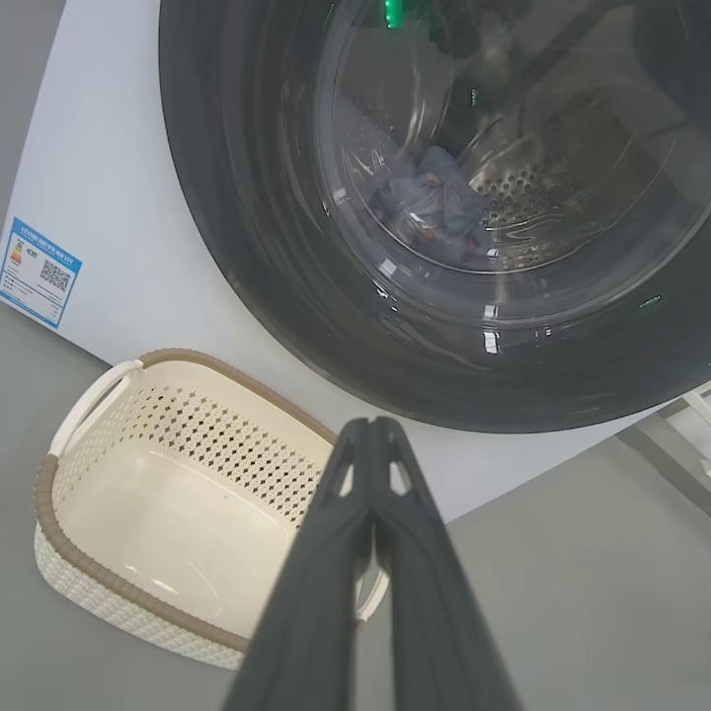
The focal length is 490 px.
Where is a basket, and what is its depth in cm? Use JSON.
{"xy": [182, 467], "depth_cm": 53.7}
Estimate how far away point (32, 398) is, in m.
0.47
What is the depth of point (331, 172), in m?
0.38
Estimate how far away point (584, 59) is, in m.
0.32
